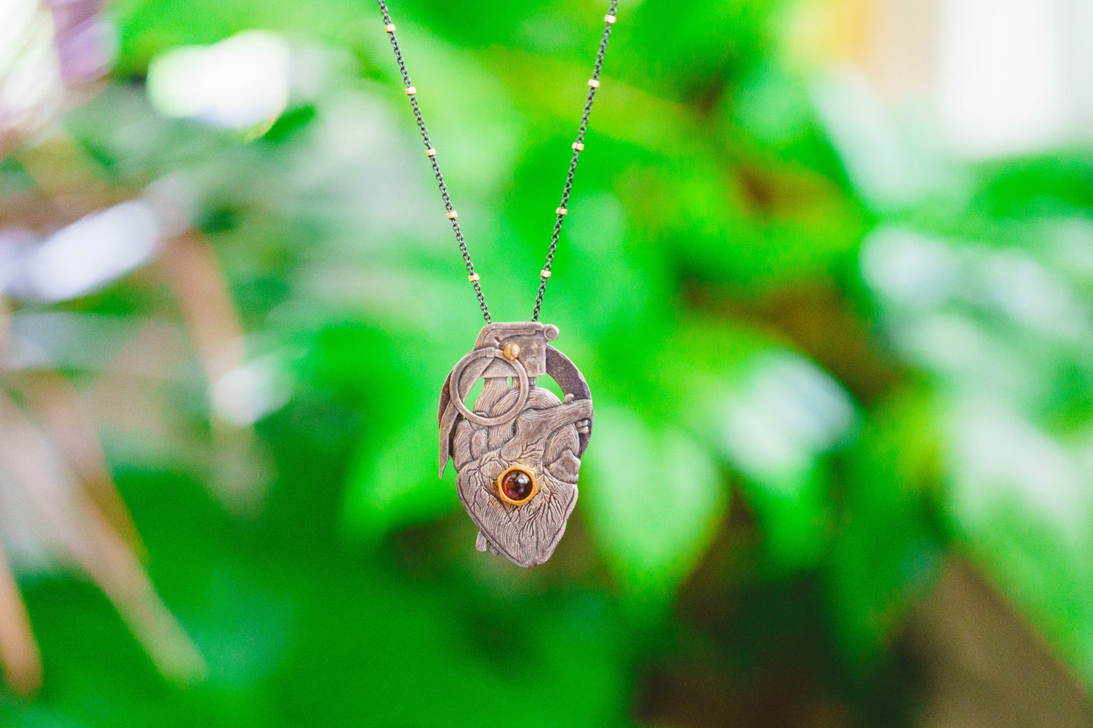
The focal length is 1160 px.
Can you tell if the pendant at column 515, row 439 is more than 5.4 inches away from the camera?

Yes.

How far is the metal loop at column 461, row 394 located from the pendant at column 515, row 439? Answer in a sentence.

The pendant at column 515, row 439 lies at a distance from the metal loop at column 461, row 394 of about 0.5 inches.

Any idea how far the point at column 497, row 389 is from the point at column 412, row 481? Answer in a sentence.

Going straight from the point at column 497, row 389 to the point at column 412, row 481 covers 3.5 inches.

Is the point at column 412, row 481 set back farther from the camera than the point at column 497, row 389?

Yes.

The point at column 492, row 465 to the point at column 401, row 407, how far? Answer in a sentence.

The point at column 492, row 465 and the point at column 401, row 407 sit about 3.7 inches from each other.

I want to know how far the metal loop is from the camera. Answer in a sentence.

The metal loop appears at a camera distance of 9.0 inches.

